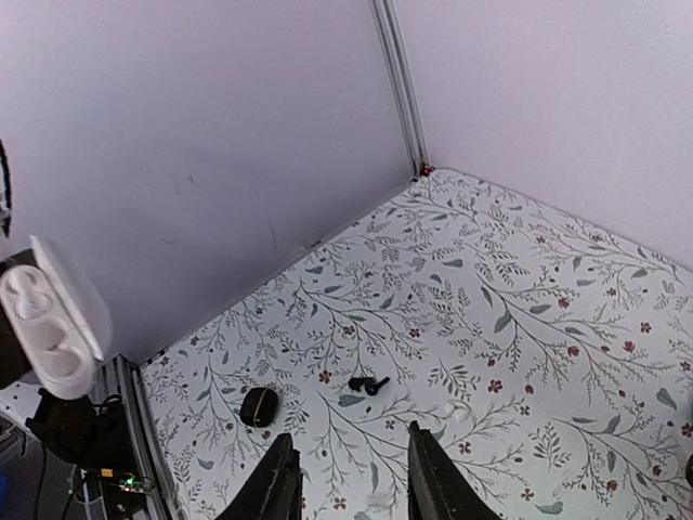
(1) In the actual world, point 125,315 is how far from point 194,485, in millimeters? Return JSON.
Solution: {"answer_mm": 336}
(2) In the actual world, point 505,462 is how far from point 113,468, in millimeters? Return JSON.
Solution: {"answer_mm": 479}
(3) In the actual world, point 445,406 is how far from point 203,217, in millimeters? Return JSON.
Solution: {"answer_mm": 472}
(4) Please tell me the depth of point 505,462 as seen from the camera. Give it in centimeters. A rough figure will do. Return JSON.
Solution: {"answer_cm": 31}
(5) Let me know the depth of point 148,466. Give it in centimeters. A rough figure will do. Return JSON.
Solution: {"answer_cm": 39}
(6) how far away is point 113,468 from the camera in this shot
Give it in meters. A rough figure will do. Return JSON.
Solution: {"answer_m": 0.37}
